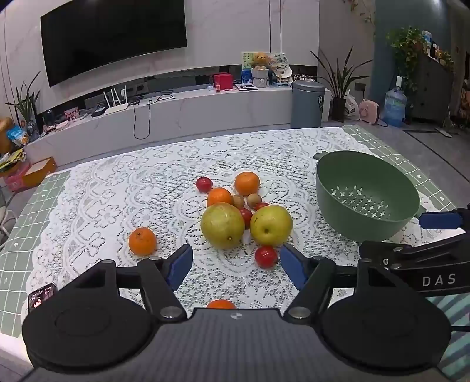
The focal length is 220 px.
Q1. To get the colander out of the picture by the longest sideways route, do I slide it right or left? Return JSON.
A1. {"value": "left"}

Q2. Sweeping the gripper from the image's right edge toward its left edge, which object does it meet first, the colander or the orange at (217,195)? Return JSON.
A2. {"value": "the colander"}

